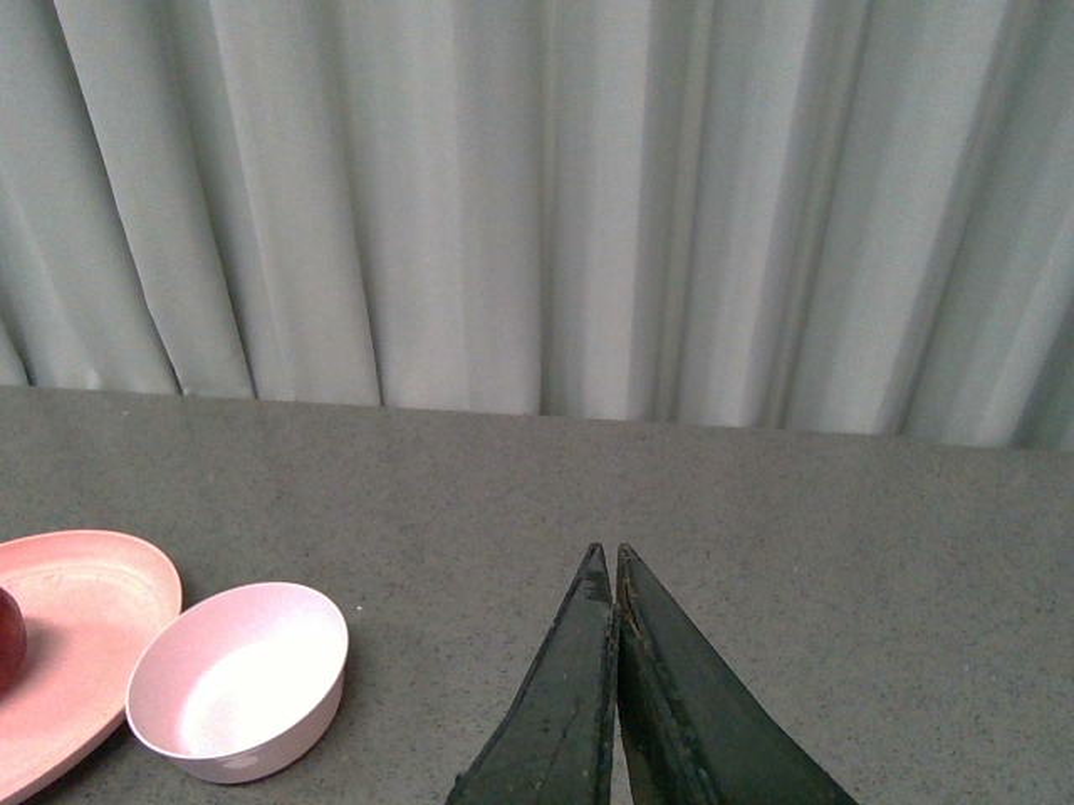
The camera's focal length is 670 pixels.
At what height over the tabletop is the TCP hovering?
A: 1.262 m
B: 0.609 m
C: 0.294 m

C

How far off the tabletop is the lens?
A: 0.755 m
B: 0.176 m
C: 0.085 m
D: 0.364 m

D

